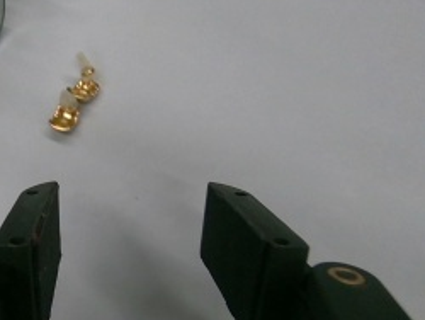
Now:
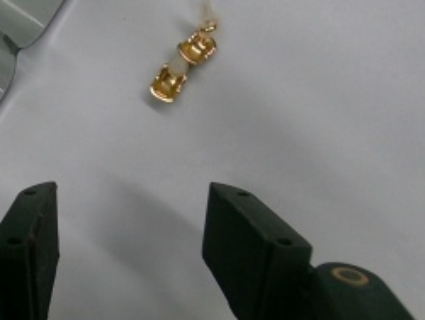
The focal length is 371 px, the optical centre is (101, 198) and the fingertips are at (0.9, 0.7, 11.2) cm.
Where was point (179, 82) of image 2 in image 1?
[74, 115]
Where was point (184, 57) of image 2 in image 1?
[74, 95]
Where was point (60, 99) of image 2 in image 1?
out of view
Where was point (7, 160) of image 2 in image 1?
out of view
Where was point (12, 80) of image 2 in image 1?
out of view
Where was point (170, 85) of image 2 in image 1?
[67, 120]
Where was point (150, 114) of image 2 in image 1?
[54, 146]
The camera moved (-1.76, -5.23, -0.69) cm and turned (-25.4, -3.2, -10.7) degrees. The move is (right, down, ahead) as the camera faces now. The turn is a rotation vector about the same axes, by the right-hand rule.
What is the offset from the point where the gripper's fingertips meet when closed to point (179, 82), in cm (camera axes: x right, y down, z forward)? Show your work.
Match in image 1: (74, 115)
Lens distortion: small
Without the rotation = (74, 115) rotated by (25.4, 3.2, 10.7) degrees = (129, -93)
Disparity in y = -93 - 82 = -175 px
Pixels from centre = -93 - 198 = -291 px
Depth = (focal length * move down - pixels from centre * move ahead) / disparity = (371 * (-5.23) - (-291) * (-0.69)) / (-175) = (-1940.33 - 200.79) / (-175) = -2141.12 / (-175) = 12.2 cm
Right of the camera = (x - centre x) * depth / focal length = (179 - 101) * 12.2 / 371 = 2.6 cm
Down from the camera = (y - centre y) * depth / focal length = (82 - 198) * 12.2 / 371 = -3.8 cm
Offset = (right, down, depth) - fingertips = (2.6, -3.8, 12.2) - (0.9, 0.7, 11.2) = (1.7, -4.5, 1.0) cm
Between the fingers? no
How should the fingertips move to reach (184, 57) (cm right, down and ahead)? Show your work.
Match in image 1: (74, 95)
Lens distortion: small
Without the rotation = (74, 95) rotated by (25.4, 3.2, 10.7) degrees = (134, -125)
Disparity in y = -125 - 57 = -182 px
Pixels from centre = -125 - 198 = -323 px
Depth = (focal length * move down - pixels from centre * move ahead) / disparity = (371 * (-5.23) - (-323) * (-0.69)) / (-182) = (-1940.33 - 222.87) / (-182) = -2163.2 / (-182) = 11.9 cm
Right of the camera = (x - centre x) * depth / focal length = (184 - 101) * 11.9 / 371 = 2.7 cm
Down from the camera = (y - centre y) * depth / focal length = (57 - 198) * 11.9 / 371 = -4.5 cm
Offset = (right, down, depth) - fingertips = (2.7, -4.5, 11.9) - (0.9, 0.7, 11.2) = (1.8, -5.2, 0.7) cm
Between the fingers? no
